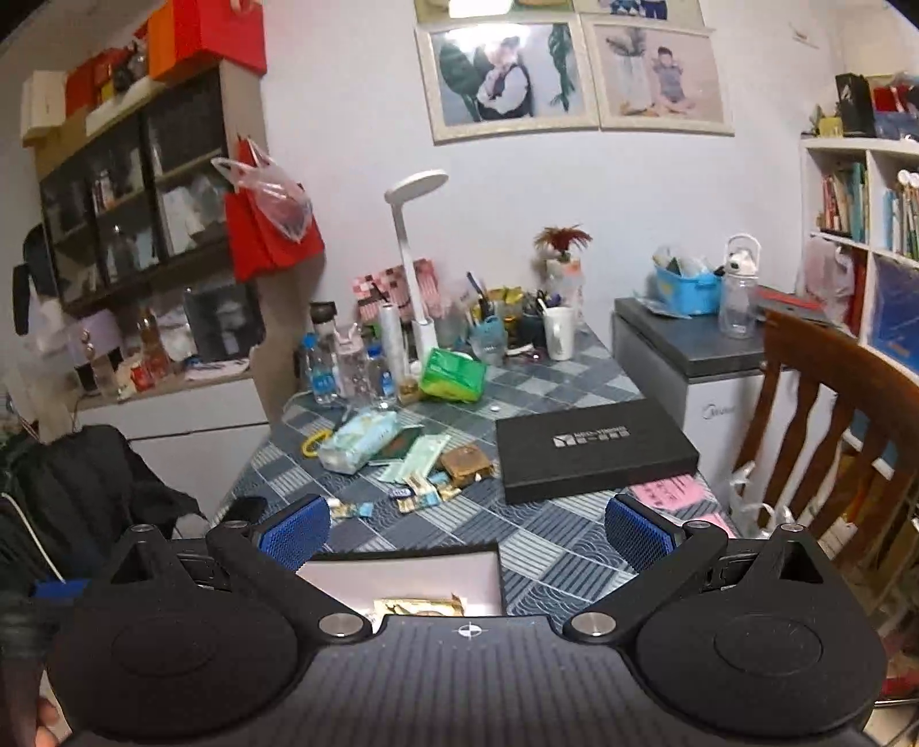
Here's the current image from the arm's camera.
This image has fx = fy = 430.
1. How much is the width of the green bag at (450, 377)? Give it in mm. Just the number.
140
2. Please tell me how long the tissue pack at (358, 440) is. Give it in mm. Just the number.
174
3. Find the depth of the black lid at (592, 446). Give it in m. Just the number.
0.683
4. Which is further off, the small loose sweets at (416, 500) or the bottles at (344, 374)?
bottles
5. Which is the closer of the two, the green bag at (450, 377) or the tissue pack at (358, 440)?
tissue pack
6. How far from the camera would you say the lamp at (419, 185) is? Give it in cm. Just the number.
88.2
